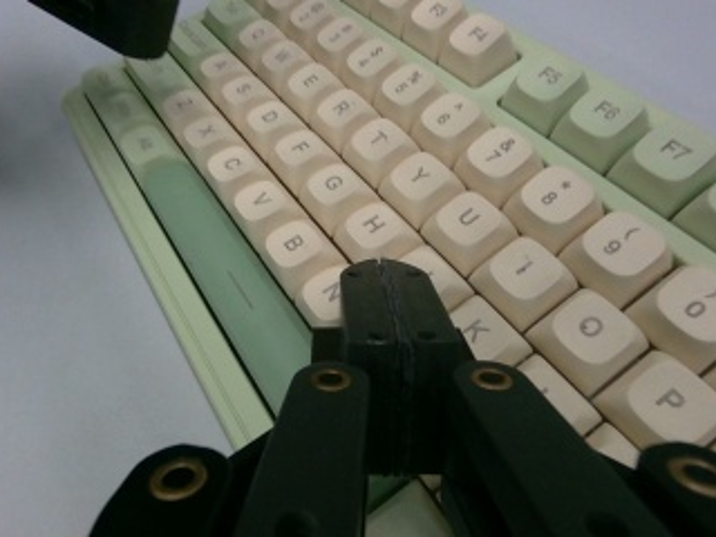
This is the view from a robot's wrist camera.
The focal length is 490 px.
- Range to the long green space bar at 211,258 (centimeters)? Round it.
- 13 centimeters
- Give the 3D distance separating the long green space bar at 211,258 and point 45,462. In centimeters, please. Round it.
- 8 centimeters
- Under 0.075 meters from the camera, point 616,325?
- nope
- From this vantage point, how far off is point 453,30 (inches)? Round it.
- 6 inches
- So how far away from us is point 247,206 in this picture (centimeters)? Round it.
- 14 centimeters
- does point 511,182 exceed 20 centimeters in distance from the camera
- nope
